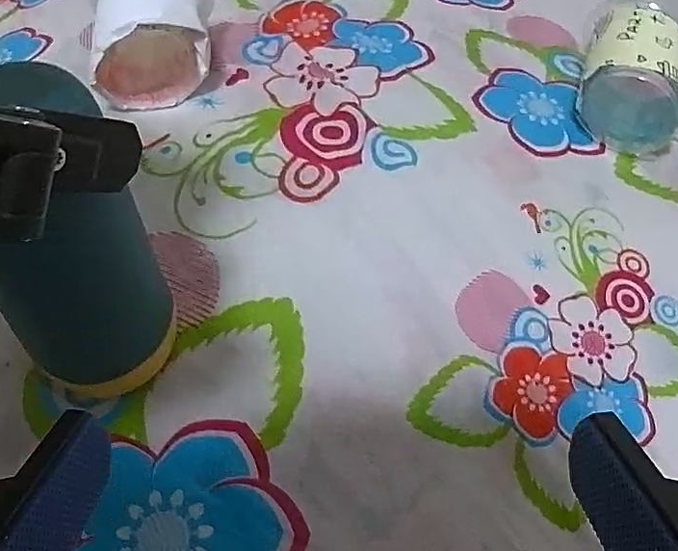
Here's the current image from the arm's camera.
For my depth test, please say which of the point at (570,404) and the point at (549,225) is the farther object. Reply in plain English. From the camera's viewpoint, the farther of the point at (570,404) and the point at (549,225) is the point at (549,225).
What depth does the camera see the point at (109,383) at? Reply in plain English. The image puts the point at (109,383) at a depth of 19.0 cm.
Can you tell me which is farther away, the point at (255,508) or the point at (379,344)? Reply in plain English. Between the point at (255,508) and the point at (379,344), the one lying at greater depth is the point at (379,344).
